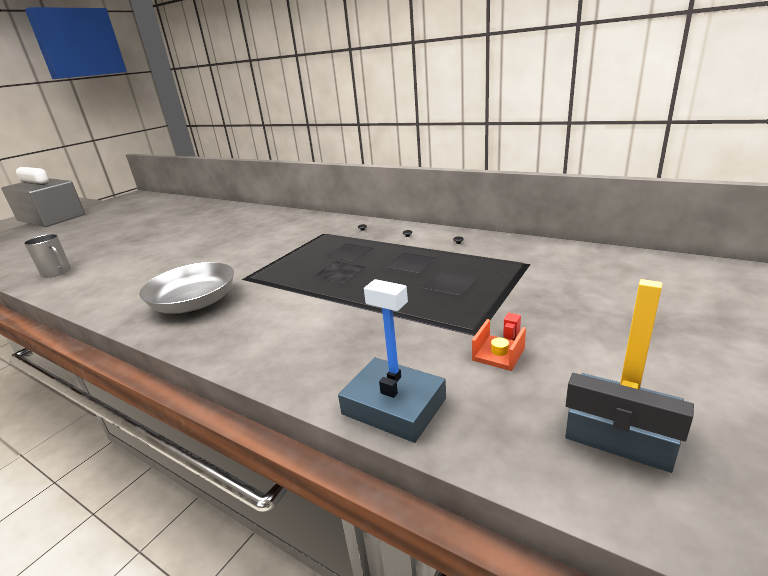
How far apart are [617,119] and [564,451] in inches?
79.13

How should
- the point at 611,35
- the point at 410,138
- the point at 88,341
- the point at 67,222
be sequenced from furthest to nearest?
1. the point at 410,138
2. the point at 67,222
3. the point at 611,35
4. the point at 88,341

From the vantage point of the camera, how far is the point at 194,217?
2120 mm

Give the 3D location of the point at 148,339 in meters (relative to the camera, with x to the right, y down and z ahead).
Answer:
(-0.614, 0.134, 1.182)

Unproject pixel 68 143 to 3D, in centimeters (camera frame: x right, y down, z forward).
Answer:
(-239.1, -109.5, 343.6)

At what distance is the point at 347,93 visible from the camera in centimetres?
293.5

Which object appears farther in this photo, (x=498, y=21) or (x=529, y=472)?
(x=498, y=21)

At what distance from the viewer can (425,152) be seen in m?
2.827

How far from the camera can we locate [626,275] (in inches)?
49.05

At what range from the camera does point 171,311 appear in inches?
48.23

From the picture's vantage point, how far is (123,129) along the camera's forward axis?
12.316ft

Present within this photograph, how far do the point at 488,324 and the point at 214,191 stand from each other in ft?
6.058

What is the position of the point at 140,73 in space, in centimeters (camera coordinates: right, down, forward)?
(-203.5, -179.3, 379.0)

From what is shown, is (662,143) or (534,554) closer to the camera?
(534,554)

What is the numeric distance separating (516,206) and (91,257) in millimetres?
1616

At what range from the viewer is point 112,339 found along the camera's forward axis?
1.201 m

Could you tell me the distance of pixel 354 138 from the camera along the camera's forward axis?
10.033ft

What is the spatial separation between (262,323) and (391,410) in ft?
1.769

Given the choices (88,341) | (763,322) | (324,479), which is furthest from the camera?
(88,341)

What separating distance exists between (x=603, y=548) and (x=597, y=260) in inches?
36.28

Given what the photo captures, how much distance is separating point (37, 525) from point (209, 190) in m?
1.624

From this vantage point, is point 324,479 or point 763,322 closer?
point 324,479

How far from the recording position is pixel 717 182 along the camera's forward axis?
48.08 inches
